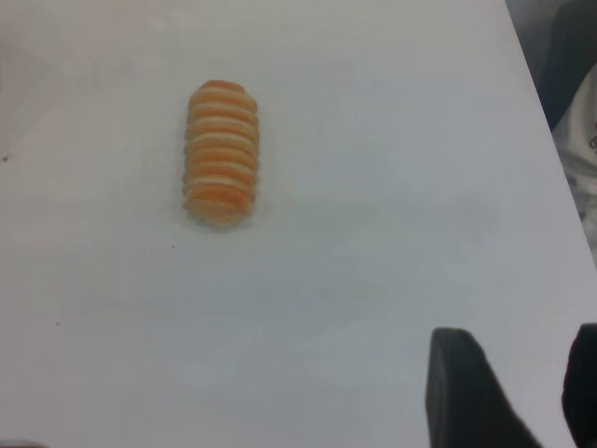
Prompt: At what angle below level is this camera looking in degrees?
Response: 59

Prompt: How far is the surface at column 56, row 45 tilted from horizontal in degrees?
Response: 0

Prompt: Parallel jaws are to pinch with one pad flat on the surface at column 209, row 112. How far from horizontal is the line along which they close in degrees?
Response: 80

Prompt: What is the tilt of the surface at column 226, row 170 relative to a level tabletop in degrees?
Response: 12

